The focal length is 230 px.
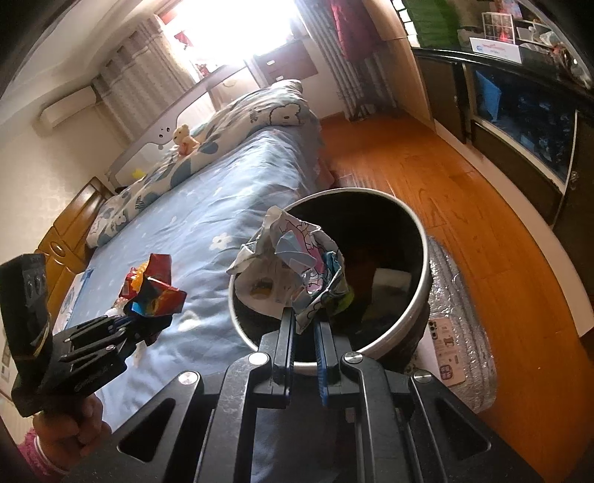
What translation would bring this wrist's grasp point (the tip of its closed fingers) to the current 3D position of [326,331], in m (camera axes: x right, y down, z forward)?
(0.010, -0.002, -0.029)

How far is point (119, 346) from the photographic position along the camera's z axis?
10.7cm

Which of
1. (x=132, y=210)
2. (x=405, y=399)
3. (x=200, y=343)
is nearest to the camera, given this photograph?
(x=405, y=399)

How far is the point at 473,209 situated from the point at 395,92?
1.44m

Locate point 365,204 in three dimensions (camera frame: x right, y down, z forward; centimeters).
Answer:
(7.0, -5.9, 24.9)

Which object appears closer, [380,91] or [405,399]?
[405,399]

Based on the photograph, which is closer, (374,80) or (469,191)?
(469,191)

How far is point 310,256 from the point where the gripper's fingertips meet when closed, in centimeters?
3.8

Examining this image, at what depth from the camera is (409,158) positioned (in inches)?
45.45

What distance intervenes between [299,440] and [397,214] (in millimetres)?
298

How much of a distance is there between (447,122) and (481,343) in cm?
116.4

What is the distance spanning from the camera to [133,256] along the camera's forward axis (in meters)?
0.71

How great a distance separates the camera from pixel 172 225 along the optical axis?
0.64 m

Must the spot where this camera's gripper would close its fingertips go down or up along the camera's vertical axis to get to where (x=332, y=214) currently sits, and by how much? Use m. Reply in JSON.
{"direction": "up", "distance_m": 0.087}

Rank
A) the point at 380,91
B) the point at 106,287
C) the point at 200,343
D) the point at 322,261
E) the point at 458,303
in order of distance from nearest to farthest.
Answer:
the point at 322,261 → the point at 200,343 → the point at 458,303 → the point at 106,287 → the point at 380,91

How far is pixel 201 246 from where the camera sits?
392mm

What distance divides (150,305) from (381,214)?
0.783ft

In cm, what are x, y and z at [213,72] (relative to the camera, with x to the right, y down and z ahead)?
(-58.8, -121.8, 108.0)

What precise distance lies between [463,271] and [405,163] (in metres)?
0.76

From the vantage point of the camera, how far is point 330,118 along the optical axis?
2.00 metres

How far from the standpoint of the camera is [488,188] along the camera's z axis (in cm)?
77.6

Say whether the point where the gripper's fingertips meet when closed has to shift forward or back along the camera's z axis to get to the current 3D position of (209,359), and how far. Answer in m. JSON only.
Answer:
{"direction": "forward", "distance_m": 0.125}

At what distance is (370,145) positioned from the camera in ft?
4.63

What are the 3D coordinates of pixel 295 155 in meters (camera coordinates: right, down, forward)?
(-0.022, -0.328, 0.696)

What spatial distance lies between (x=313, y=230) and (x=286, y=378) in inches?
3.58

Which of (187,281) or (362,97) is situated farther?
(362,97)

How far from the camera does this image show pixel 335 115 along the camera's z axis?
6.421 ft
